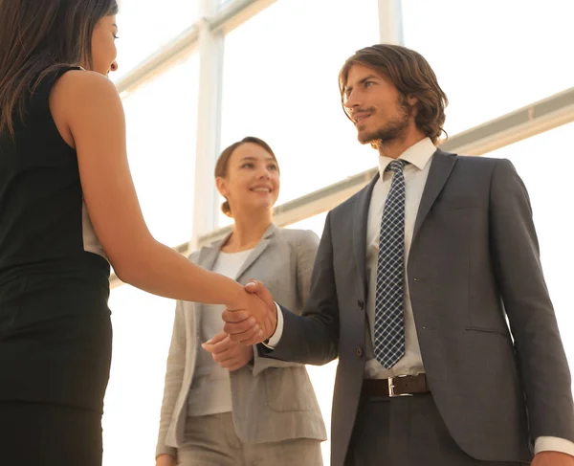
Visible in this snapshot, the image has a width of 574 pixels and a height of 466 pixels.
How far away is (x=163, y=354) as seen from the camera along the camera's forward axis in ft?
16.2

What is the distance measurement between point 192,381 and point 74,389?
1.41 metres

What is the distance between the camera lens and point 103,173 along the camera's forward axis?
3.92ft

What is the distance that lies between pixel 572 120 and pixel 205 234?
99.9 inches

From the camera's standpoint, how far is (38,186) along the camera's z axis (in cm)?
118

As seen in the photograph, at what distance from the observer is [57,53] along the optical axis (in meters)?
1.31

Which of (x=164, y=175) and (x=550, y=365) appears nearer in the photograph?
(x=550, y=365)

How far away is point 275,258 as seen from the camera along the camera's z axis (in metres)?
2.55

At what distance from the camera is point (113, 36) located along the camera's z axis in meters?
1.41

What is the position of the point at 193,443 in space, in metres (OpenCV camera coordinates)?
(-0.30, 0.67, 2.36)

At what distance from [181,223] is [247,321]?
3.40 metres

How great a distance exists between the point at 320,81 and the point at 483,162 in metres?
2.58

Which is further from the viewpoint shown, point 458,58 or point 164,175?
point 164,175

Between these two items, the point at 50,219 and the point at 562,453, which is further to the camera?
the point at 562,453

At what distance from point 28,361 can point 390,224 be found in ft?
3.75

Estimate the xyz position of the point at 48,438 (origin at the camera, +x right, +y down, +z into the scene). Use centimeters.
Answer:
(-34, 29, 105)

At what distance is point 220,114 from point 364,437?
3.76 metres

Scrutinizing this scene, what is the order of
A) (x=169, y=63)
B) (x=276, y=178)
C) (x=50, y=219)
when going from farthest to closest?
(x=169, y=63), (x=276, y=178), (x=50, y=219)

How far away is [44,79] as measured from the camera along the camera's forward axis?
124cm

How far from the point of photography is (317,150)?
14.1 feet

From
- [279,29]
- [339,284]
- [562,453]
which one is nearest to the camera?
[562,453]

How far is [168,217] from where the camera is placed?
5.43 meters

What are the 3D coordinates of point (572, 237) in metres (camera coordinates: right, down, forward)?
(1.12, 0.02, 2.92)
